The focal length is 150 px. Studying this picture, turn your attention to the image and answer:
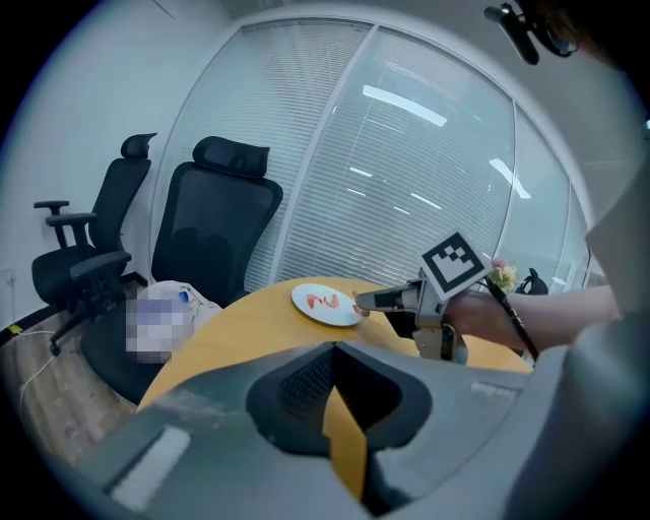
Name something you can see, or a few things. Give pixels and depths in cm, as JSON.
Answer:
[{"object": "plate", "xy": [317, 309], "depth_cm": 28.0}]

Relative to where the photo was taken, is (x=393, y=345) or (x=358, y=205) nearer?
(x=393, y=345)

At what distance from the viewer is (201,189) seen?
491mm

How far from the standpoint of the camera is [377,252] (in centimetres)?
67.5

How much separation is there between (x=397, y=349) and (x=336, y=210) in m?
0.568

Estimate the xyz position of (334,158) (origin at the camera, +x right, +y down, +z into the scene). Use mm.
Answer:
(28, -450, 595)

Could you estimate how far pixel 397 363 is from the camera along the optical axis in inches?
2.76

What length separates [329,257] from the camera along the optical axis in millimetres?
700

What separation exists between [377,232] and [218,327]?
0.645 meters

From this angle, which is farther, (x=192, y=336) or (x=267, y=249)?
(x=267, y=249)

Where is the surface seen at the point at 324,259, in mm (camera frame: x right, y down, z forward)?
(-17, -10, 704)

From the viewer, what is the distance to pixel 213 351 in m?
0.129

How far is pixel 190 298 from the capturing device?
474 mm

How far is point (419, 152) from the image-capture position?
0.551 m

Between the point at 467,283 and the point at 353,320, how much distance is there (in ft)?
0.671

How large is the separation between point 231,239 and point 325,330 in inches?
20.47

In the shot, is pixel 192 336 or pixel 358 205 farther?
pixel 358 205

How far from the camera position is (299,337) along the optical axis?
20.3cm
